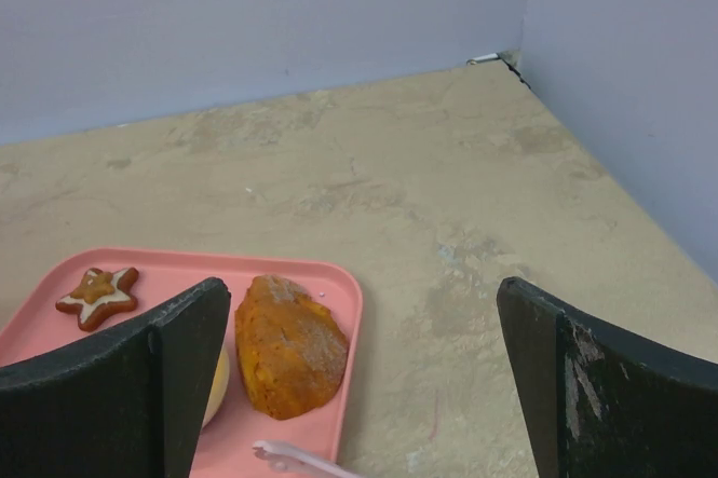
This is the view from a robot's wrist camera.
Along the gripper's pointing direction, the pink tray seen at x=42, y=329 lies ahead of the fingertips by 0.06 m.
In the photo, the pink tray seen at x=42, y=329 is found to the left of the gripper.
